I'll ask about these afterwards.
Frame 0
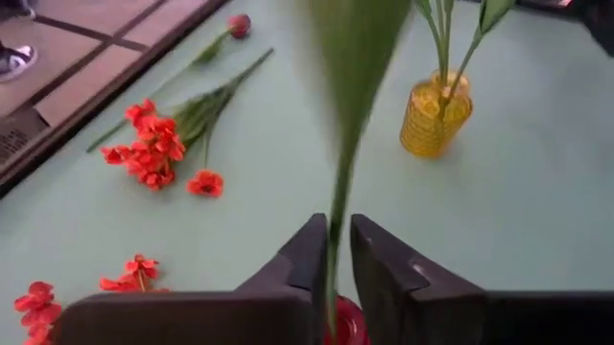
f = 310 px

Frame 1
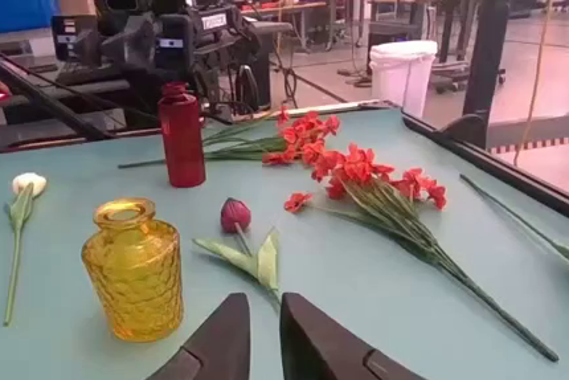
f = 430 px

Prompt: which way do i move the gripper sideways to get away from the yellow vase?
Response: right

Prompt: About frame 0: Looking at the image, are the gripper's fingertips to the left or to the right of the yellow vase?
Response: left

